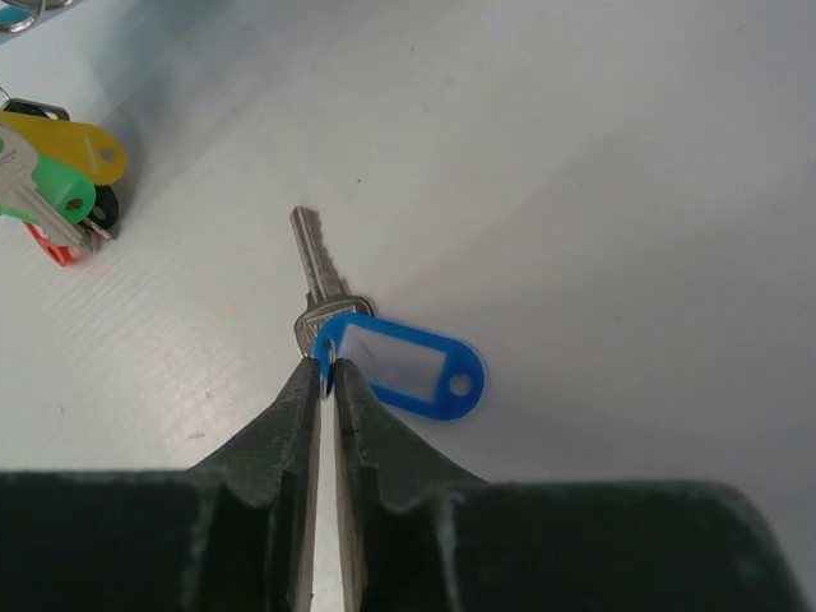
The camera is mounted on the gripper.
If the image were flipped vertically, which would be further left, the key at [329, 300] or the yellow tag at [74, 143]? the yellow tag
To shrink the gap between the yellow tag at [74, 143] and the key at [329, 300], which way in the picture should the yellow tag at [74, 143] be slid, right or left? right
